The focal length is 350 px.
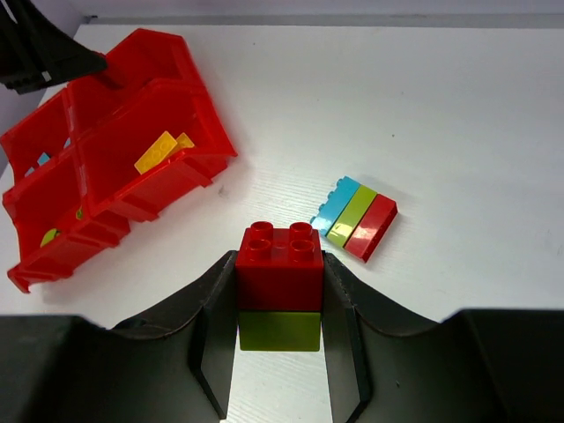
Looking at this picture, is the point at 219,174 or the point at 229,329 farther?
the point at 219,174

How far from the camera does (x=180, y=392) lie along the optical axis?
65 mm

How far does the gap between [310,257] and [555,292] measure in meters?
0.274

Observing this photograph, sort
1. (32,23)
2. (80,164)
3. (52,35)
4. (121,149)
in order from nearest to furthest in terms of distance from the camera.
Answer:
(32,23), (52,35), (80,164), (121,149)

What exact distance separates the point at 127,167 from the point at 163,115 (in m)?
0.103

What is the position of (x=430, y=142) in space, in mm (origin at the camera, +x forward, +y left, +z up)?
(361, -158, 71)

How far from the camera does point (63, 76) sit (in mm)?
384

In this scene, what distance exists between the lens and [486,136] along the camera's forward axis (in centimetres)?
34.2

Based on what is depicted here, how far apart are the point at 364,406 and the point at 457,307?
28.0 centimetres

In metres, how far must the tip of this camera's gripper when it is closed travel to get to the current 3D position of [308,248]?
0.024

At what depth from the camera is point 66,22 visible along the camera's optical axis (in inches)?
27.93

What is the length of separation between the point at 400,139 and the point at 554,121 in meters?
0.139

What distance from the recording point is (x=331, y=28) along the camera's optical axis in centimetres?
45.5

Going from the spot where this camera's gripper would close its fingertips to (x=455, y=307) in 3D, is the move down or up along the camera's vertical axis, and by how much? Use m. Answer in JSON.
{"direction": "down", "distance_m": 0.066}

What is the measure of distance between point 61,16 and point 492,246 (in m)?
0.858

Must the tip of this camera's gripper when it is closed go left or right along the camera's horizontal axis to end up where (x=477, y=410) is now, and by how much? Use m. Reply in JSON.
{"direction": "right", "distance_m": 0.020}

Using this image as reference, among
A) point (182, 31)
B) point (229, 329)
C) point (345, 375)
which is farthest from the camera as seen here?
point (182, 31)

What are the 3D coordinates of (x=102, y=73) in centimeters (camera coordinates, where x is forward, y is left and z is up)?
(49.9, 25.6, 19.8)

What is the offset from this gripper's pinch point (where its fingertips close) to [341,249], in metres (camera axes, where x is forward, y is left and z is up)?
(0.212, -0.065, -0.020)

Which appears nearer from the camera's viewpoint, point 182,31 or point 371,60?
point 371,60

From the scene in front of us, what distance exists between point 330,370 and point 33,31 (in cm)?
42.8

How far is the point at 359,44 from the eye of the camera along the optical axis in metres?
0.431

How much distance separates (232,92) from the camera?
0.485 metres

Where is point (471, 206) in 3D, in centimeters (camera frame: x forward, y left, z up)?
(32.8, -18.3, 0.3)

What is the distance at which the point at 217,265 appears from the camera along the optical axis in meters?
0.127

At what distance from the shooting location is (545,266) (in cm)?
29.2
